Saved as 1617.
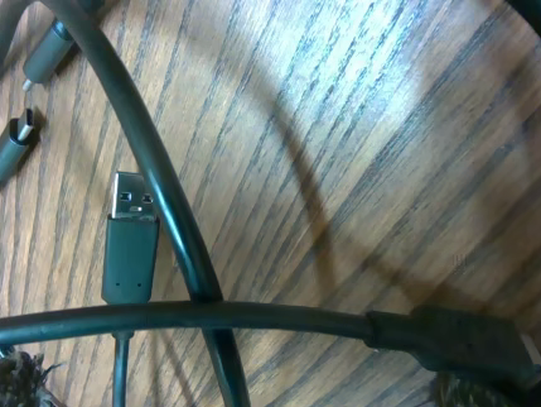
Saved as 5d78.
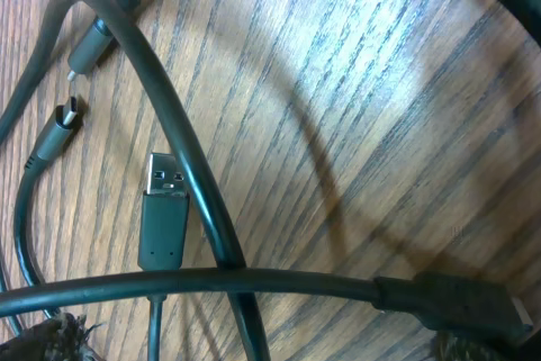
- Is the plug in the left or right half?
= left
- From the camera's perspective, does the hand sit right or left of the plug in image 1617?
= right
